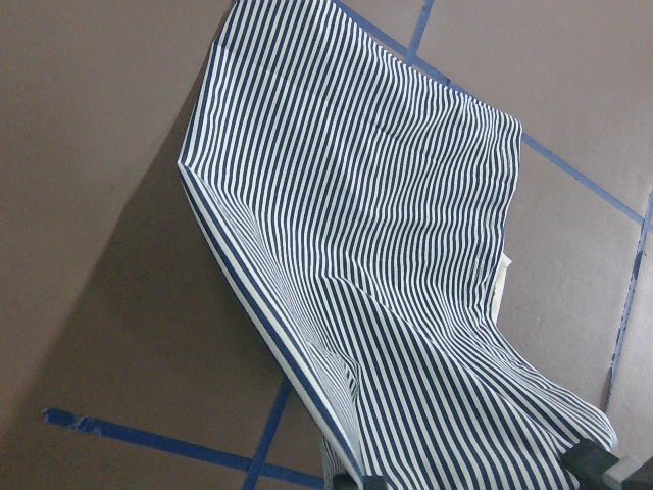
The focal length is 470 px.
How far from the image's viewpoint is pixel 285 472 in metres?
0.376

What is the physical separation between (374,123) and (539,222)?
0.797 feet

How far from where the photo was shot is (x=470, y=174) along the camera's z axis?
471 mm

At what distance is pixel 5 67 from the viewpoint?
30.9 cm

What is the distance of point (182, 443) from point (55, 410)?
3.47 inches

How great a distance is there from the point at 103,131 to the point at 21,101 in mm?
52

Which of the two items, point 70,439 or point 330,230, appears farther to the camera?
point 330,230

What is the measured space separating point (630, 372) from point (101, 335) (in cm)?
61.0

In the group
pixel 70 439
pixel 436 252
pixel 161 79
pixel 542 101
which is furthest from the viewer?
pixel 542 101

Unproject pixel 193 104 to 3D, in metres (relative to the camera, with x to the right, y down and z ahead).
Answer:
(-0.100, -0.107, 0.354)

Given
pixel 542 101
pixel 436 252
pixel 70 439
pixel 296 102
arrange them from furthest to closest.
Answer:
pixel 542 101 → pixel 436 252 → pixel 296 102 → pixel 70 439

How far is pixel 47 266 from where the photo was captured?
1.035ft

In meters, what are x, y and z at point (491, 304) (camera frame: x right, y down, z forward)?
(0.165, 0.057, 0.476)

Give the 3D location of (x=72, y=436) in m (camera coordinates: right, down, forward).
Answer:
(-0.170, 0.126, 0.317)

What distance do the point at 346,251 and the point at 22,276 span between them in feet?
0.778

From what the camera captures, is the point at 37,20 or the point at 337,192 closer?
the point at 37,20

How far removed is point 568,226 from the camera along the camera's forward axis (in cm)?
56.1

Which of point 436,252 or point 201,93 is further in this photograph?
point 436,252

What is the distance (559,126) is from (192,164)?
0.435 m

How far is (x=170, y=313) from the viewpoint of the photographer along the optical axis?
0.345m

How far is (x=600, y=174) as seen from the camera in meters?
0.589

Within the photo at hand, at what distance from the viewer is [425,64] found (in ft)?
1.537

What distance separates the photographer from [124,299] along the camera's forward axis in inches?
13.12
